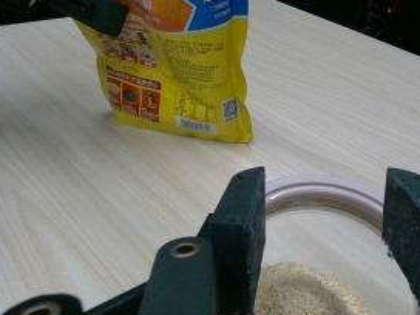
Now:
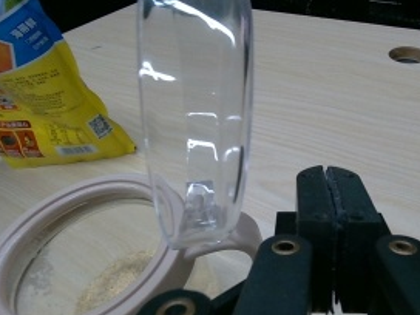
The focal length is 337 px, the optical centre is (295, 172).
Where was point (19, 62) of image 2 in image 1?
[192, 27]
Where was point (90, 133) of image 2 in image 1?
[219, 114]
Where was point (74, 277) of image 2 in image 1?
hidden
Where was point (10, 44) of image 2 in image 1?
[194, 6]
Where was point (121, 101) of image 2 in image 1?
hidden
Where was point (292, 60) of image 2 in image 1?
[402, 94]
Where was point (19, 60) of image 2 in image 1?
[193, 25]
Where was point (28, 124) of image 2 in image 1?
[158, 86]
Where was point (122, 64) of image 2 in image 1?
hidden
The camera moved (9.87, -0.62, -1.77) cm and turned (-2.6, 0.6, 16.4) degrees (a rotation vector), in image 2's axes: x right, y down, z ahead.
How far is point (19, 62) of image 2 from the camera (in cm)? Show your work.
Match in image 1: (192, 27)
Lens distortion: small
Without the rotation = (192, 27) rotated by (2.6, -0.6, -16.4) degrees = (146, 45)
Parallax in x = 146 - 19 = 127 px
Pixels from centre = 146 - 295 = -149 px
Depth = (focal length * move right - pixels from centre * move ahead) / parallax = (337 * 9.87 - (-149) * (-1.77)) / 127 = (3326.19 - 263.73) / 127 = 3062.46 / 127 = 24.1 cm
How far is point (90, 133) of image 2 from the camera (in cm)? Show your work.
Match in image 1: (219, 114)
Lens distortion: small
Without the rotation = (219, 114) rotated by (2.6, -0.6, -16.4) degrees = (199, 123)
Parallax in x = 199 - 90 = 109 px
Pixels from centre = 199 - 295 = -96 px
Depth = (focal length * move right - pixels from centre * move ahead) / parallax = (337 * 9.87 - (-96) * (-1.77)) / 109 = (3326.19 - 169.92) / 109 = 3156.27 / 109 = 29.0 cm
